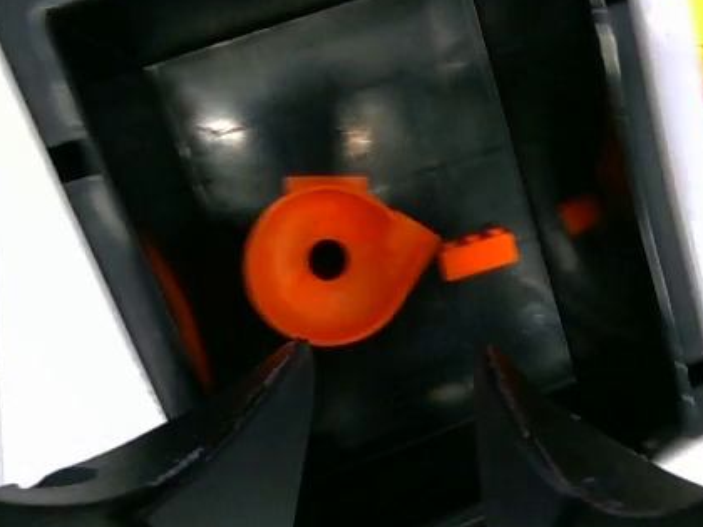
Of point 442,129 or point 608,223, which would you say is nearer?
point 608,223

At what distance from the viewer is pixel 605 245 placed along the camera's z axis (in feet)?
0.536

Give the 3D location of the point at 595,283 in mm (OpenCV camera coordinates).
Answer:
(69, 6, 179)

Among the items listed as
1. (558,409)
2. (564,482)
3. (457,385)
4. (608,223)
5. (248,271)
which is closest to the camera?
(564,482)

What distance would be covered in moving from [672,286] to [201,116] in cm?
14.0

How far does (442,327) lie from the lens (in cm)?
21.8

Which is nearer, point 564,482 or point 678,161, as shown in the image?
point 564,482

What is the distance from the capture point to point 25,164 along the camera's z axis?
0.681 feet

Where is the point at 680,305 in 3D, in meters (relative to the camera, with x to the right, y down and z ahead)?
(0.075, 0.010, 0.143)

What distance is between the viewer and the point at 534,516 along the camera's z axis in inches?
3.03

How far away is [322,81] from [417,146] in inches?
1.38

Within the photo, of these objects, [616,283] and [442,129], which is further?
[442,129]

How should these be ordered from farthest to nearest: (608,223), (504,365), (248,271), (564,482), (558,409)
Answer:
1. (248,271)
2. (608,223)
3. (504,365)
4. (558,409)
5. (564,482)

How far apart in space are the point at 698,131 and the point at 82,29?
5.13 inches

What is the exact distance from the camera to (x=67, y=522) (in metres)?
0.050

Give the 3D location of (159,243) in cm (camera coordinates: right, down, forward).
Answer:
(-4.1, -0.4, 14.6)

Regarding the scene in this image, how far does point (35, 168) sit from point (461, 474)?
0.527 feet

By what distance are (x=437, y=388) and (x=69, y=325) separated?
12.1 centimetres

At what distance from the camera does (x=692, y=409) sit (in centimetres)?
14.8

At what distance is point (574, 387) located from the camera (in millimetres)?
223

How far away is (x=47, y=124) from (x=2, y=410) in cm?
13.2

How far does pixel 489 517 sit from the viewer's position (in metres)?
0.126

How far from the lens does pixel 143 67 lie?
0.196 meters
